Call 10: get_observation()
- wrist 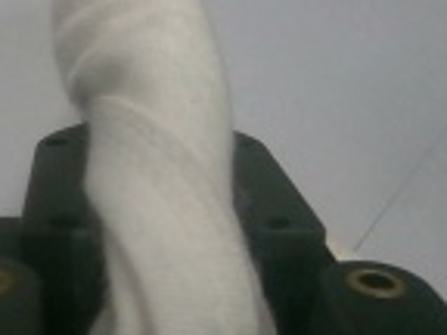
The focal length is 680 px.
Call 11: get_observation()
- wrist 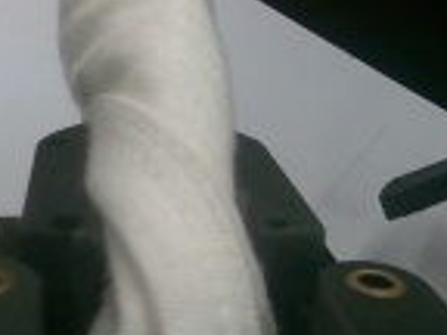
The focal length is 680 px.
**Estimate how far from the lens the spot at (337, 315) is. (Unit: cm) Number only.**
7.8

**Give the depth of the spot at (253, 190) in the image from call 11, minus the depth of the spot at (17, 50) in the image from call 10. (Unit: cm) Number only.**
-9.9

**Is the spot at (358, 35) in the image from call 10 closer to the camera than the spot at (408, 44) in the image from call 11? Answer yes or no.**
yes

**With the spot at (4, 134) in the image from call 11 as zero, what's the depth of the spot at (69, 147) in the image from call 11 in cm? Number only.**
-23.4

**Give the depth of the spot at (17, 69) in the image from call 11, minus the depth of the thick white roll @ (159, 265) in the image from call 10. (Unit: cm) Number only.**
31.5

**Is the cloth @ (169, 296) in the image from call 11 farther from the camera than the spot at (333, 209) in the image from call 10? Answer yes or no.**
no

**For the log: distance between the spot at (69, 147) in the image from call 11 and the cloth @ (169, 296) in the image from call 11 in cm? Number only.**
4.9

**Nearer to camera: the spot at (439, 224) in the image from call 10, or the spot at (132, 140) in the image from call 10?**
spot at (132, 140) in the image from call 10

